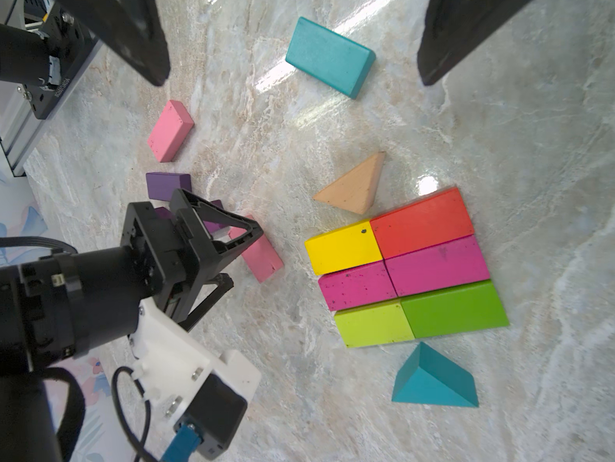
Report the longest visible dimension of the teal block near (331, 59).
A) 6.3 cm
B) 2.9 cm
A
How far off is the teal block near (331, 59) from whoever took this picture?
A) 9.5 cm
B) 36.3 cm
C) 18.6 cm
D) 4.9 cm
C
